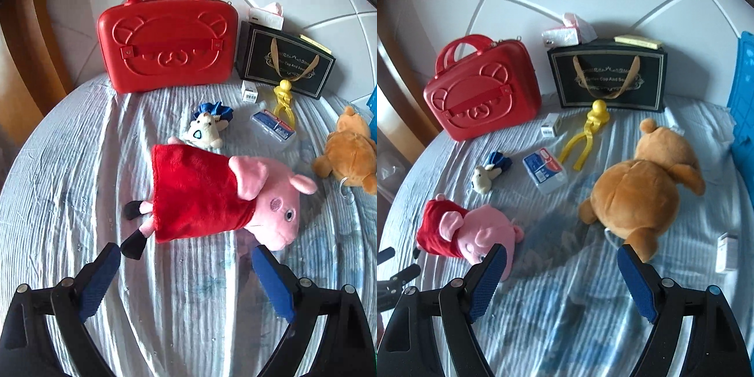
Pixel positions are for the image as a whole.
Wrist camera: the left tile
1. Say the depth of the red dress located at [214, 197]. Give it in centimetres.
16.1
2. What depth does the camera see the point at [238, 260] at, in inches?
8.2
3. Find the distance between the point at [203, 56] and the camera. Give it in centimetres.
30.8
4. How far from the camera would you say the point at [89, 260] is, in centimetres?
20.2
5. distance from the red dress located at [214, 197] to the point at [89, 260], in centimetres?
18.7
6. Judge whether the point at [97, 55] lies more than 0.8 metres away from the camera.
no
